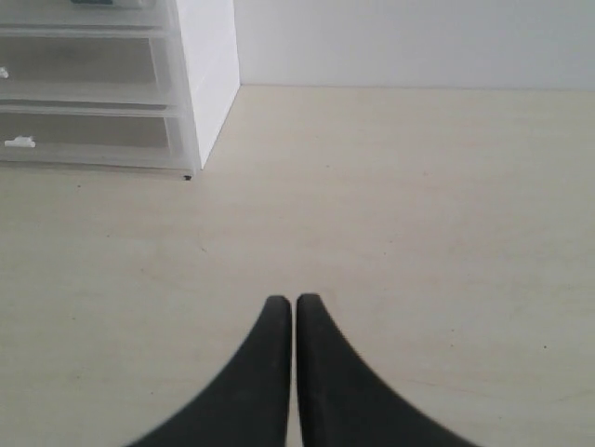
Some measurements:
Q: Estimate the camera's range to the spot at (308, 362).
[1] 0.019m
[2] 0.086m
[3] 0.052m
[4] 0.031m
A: [2] 0.086m
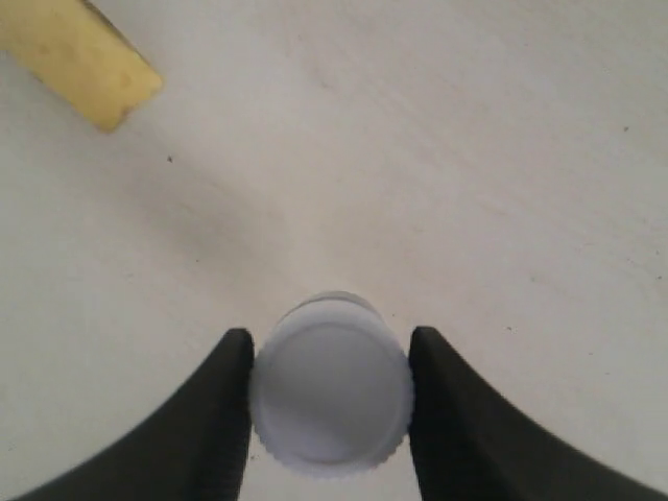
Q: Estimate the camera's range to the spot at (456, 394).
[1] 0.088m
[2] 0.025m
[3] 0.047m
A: [1] 0.088m
